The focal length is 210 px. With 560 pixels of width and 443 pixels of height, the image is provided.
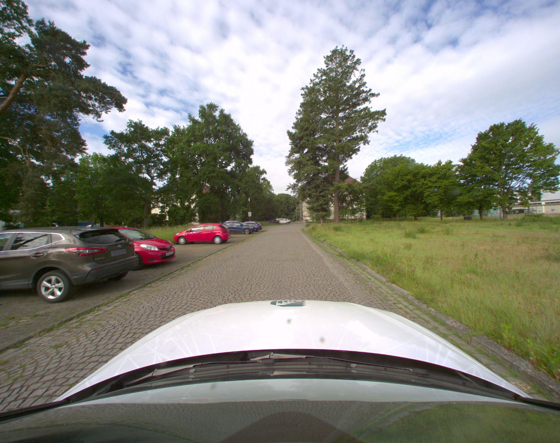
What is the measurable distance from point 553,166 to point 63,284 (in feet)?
117

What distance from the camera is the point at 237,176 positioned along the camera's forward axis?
45.0 meters

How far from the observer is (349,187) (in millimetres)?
31354

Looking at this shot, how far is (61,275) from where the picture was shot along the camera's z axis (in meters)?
4.66

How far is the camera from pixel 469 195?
83.2 ft

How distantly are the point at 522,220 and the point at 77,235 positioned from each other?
29.8 metres

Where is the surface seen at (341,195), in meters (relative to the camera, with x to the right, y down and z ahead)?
(9.82, -4.03, 33.37)

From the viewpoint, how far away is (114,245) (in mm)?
5383

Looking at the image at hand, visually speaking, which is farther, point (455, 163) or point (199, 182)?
point (199, 182)

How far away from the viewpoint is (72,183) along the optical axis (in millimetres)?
44925

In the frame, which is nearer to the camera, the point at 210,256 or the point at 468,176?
the point at 210,256

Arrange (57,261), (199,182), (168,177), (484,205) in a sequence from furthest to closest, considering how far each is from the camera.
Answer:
(199,182) → (168,177) → (484,205) → (57,261)

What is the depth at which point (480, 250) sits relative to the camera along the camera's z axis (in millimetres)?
7810

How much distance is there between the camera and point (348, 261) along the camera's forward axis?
7.49 meters

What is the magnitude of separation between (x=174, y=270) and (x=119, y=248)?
2091 mm

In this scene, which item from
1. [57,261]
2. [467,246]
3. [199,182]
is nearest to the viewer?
[57,261]

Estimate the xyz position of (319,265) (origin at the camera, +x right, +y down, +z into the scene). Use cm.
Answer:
(125, 138, 669)

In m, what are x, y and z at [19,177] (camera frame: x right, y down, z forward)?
(-24.45, -4.12, 20.56)

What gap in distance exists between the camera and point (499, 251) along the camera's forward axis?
7462mm

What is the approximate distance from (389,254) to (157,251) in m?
7.83

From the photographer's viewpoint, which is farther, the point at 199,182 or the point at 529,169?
the point at 199,182

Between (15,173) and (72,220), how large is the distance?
99.4ft

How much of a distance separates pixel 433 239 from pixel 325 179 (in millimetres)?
26885
